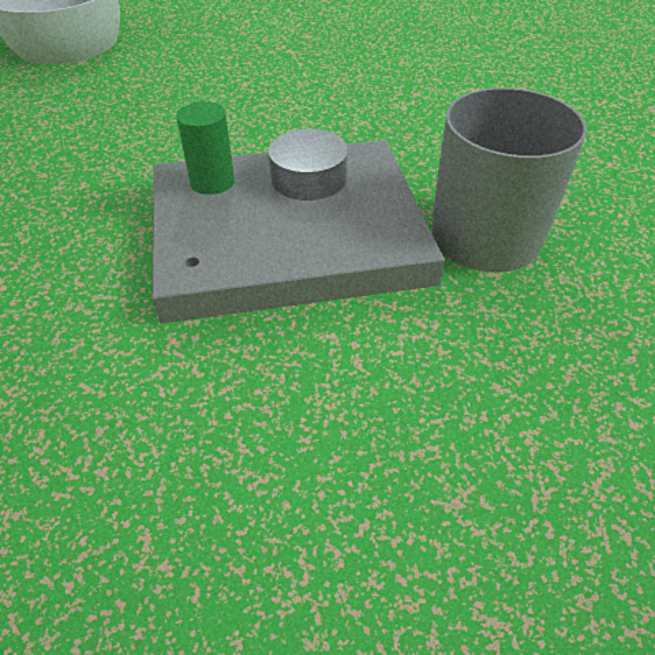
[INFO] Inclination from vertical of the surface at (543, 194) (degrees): 1 degree
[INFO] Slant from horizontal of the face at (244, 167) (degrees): 0 degrees
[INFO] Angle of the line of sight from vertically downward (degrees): 42 degrees
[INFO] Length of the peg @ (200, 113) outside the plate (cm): 3.5 cm
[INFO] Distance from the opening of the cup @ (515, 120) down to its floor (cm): 5.0 cm
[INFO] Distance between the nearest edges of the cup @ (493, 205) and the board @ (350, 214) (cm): 0.6 cm
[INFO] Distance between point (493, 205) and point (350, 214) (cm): 6.3 cm
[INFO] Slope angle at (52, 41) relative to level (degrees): 79 degrees
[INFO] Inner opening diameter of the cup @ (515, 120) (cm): 5.2 cm
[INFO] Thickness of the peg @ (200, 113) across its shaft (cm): 2.1 cm
